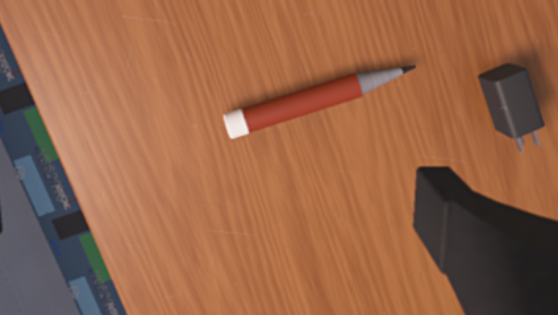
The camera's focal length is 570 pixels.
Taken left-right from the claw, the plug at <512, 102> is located 0.190 m right.
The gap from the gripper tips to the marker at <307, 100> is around 0.283 m.
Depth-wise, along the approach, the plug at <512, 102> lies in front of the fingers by 0.270 m.
